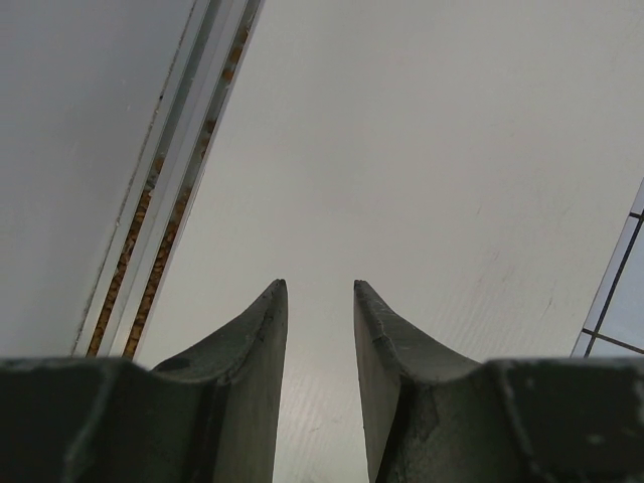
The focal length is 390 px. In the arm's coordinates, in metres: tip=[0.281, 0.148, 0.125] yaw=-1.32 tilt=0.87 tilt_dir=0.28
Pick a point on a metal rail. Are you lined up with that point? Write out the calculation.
Metal rail: at (171, 200)
Going straight down, the gripper lands at: (328, 269)
Gap right in the picture: about -0.113 m
Gap up in the picture: about 0.050 m
Picture right, in the arm's axes = (cos(yaw), sin(yaw)) = (cos(-1.32), sin(-1.32)) = (0.248, -0.969)
Picture up, in the arm's axes = (-sin(yaw), cos(yaw)) = (0.969, 0.248)
Move = gap right * picture right + gap up * picture up = -0.113 * (0.248, -0.969) + 0.050 * (0.969, 0.248) = (0.020, 0.122) m
Goal = tip + move = (0.281, 0.148) + (0.020, 0.122) = (0.301, 0.270) m
Length of the move = sqrt(0.020^2 + 0.122^2) = 0.124 m
Lined up (within 0.02 m)? 0.124 >= 0.02, so no
